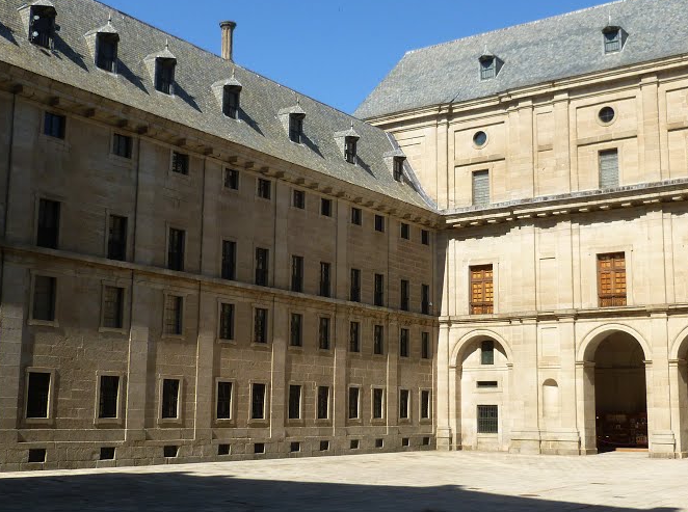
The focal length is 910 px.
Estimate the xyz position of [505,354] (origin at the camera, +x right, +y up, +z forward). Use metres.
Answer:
(8.77, -5.35, 49.37)

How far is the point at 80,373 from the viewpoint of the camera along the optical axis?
32699mm

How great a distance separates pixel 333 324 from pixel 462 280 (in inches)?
399

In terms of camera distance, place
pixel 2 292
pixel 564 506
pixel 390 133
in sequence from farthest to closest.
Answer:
pixel 390 133, pixel 2 292, pixel 564 506

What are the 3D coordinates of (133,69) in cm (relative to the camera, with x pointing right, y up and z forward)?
(-881, 784, 3850)

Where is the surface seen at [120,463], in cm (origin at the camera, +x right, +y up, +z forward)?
(-815, -757, 3360)

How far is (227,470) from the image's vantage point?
31941mm

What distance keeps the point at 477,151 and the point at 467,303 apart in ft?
28.8

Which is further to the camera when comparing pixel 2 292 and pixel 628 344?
pixel 628 344

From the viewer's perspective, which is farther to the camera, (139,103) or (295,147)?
(295,147)

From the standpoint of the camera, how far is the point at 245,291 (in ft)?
130

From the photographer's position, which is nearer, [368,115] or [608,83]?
[608,83]

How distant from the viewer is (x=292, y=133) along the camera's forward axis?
4568cm

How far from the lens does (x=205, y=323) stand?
123 ft

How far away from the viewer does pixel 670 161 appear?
45.6 meters

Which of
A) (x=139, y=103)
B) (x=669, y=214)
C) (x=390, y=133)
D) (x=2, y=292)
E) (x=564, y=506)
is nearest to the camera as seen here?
(x=564, y=506)

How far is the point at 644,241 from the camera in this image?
45.3 meters

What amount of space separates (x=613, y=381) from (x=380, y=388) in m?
14.7

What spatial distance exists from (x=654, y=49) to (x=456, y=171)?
41.3 feet

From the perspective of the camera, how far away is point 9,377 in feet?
99.8

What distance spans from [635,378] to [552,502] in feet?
101

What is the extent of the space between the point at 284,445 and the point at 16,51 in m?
19.8

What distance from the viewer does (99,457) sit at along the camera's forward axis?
3292 centimetres
